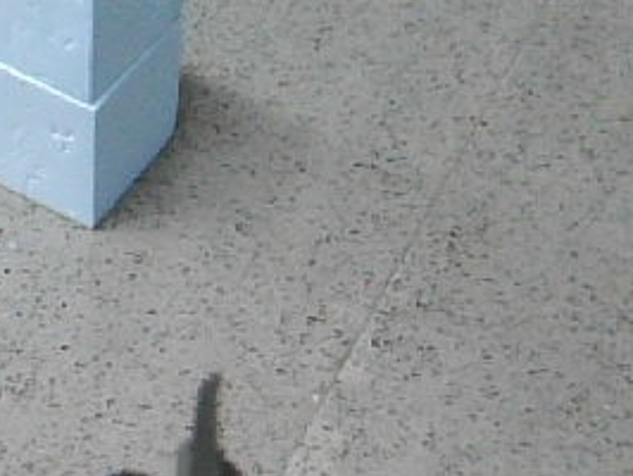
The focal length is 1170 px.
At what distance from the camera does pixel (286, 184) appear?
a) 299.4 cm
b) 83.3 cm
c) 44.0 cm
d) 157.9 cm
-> c
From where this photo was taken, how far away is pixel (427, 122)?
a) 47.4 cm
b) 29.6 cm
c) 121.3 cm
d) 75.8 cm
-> a
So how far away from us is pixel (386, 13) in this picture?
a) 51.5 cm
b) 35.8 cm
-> a
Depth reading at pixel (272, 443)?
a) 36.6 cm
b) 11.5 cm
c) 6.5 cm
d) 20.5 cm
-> a
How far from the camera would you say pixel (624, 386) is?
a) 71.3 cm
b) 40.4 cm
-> b
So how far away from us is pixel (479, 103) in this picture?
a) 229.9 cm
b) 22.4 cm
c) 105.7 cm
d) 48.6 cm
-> d
